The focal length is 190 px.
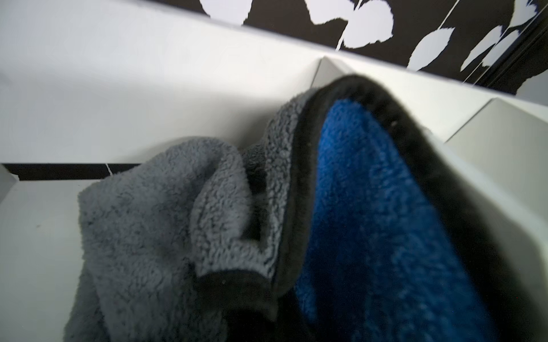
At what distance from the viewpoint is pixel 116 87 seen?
9.1 cm

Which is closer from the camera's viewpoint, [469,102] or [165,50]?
[165,50]

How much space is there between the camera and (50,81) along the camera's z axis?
3.30 inches

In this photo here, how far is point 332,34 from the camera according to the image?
1.087ft

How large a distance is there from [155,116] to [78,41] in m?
0.038

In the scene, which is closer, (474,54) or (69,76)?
(69,76)

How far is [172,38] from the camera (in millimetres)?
86

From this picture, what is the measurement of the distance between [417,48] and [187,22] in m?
0.498

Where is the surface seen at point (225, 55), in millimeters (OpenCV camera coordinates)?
(-22, -51, 95)

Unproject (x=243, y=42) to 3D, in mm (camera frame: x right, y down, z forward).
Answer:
(-12, -56, 93)

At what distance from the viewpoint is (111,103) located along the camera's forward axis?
95 millimetres

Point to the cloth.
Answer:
[371, 207]

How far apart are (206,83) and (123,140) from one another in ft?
0.184

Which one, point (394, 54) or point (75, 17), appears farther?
point (394, 54)

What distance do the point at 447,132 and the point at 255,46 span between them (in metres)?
0.211

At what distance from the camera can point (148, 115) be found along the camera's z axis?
0.336 ft

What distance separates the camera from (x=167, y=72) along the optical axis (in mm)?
93

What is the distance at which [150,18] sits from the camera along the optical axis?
0.262ft
